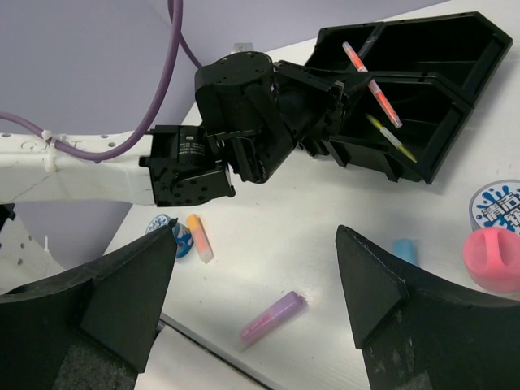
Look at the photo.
The purple marker at column 272, row 318 — how wide is it in reality, in centimeters? A rough figure will do. Digits only.
3
nearer the camera? the pen or the tray
pen
Guess how far the orange marker at column 199, row 237 is from the lens. In centimeters, please. A rough figure will do. Digits only.
60
In the real world, how long is the purple marker at column 272, row 318, in centimeters? A rough figure will do. Digits only.
11
whats closer to the camera the purple marker at column 272, row 318 or the pink-capped bottle
pink-capped bottle
